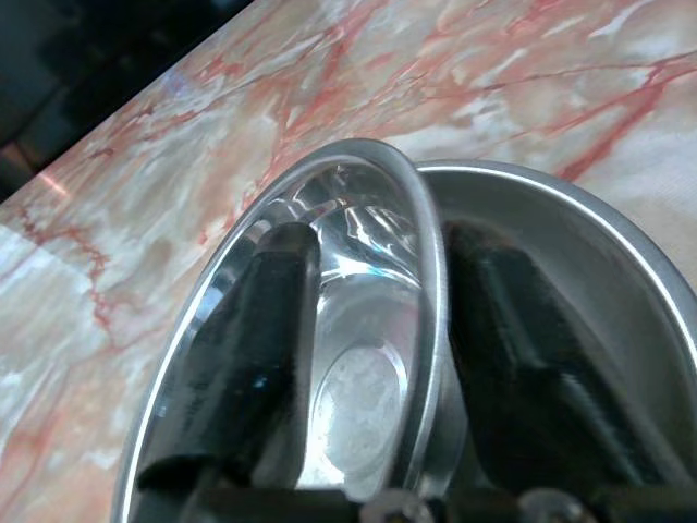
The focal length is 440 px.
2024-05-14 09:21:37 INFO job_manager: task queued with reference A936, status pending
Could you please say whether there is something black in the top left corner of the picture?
Yes, there is a black area in the top left corner.
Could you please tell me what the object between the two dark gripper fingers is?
It is the rim and side of a shiny metal bowl.
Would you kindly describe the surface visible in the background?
It is a marble-patterned surface with reddish veins over white and peach tones.
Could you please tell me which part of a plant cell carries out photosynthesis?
The chloroplast
In this picture, how far from the camera is the steel bowl @ x=349, y=381 in cm?
~15.2 cm
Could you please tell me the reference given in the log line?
A936
